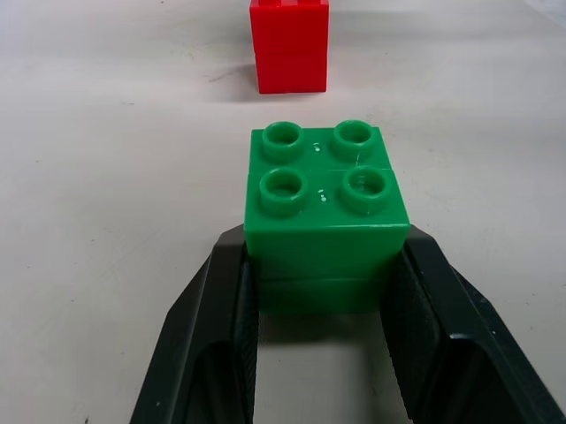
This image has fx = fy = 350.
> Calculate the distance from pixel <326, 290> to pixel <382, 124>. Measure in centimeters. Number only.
8.2
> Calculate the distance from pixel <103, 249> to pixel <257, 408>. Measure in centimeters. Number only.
6.7
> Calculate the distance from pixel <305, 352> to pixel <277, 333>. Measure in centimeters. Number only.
0.8
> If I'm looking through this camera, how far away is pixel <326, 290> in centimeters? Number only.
8.5
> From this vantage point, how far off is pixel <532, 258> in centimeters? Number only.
9.7
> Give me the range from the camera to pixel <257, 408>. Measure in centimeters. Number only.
7.6
